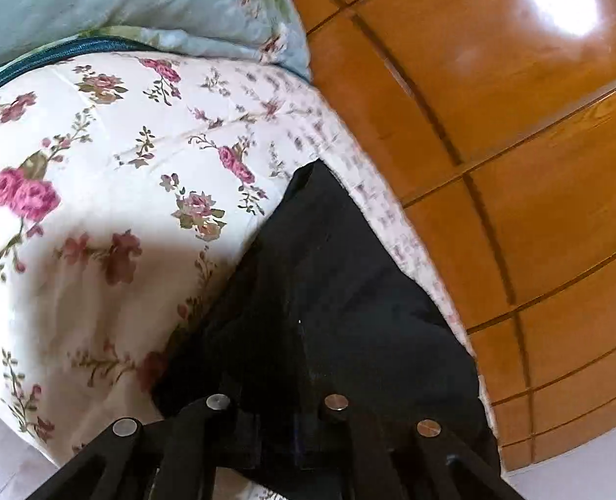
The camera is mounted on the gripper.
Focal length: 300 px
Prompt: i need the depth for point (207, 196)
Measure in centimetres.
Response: Roughly 13.9 centimeters.

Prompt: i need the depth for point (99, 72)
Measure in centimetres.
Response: Roughly 11.0 centimeters.

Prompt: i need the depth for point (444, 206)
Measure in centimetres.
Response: Roughly 57.2 centimeters.

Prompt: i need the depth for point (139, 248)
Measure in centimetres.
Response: Roughly 10.0 centimeters.

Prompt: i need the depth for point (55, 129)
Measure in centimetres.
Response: Roughly 8.4 centimeters.

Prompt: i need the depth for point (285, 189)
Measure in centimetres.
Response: Roughly 20.7 centimeters.

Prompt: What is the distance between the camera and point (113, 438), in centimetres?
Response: Roughly 5.3 centimeters.

